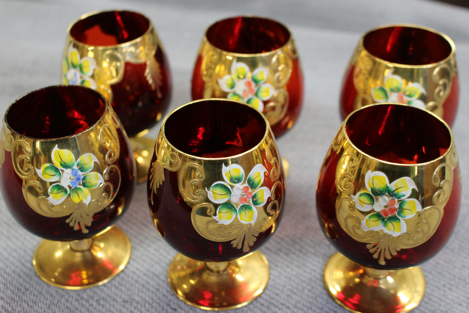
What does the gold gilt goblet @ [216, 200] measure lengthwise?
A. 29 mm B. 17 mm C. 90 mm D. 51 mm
C
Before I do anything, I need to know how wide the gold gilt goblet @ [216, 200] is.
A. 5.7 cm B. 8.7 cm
A
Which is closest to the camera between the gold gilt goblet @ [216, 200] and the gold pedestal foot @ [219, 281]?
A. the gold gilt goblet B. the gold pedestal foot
A
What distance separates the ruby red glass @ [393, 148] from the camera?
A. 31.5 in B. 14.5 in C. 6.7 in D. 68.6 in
B
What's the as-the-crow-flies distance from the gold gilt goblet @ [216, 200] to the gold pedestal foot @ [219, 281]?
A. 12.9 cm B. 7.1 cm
B
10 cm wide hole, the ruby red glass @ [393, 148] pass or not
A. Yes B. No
A
